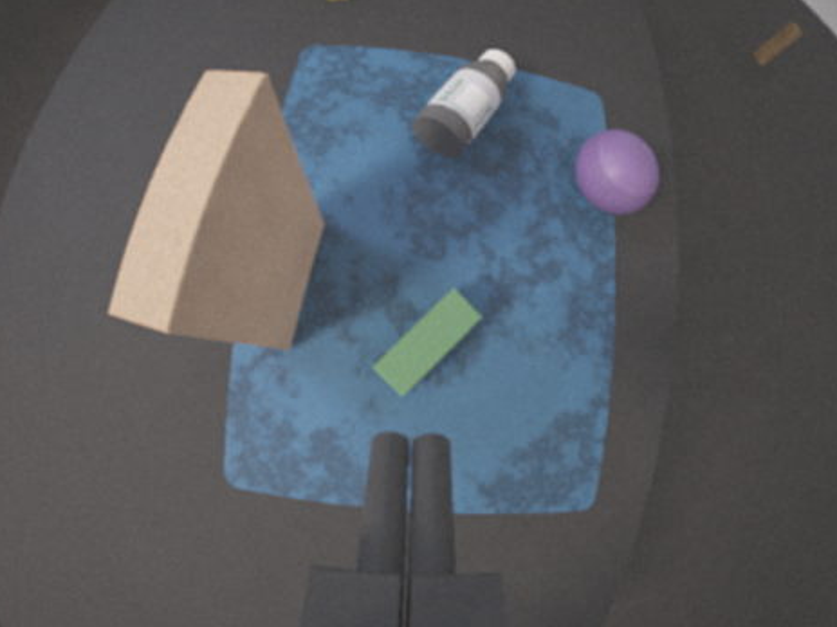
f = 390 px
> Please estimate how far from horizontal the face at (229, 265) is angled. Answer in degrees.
90°
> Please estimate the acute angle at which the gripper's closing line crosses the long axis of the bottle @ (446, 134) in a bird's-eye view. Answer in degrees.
59°
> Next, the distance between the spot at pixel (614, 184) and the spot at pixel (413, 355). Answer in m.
0.182 meters
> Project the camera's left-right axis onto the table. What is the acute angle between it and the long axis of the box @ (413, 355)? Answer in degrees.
45°
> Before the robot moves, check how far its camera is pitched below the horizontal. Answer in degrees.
81°
